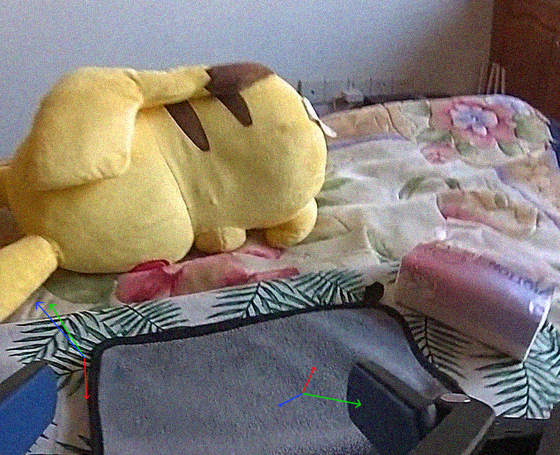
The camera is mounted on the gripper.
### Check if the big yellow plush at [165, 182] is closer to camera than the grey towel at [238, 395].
no

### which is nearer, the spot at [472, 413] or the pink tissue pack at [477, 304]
the spot at [472, 413]

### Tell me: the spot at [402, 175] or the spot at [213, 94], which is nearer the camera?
the spot at [213, 94]

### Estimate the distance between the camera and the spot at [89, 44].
139.7 cm

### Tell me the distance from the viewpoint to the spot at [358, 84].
171.7 cm

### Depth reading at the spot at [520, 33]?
160.8 cm

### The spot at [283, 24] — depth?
154.1 cm

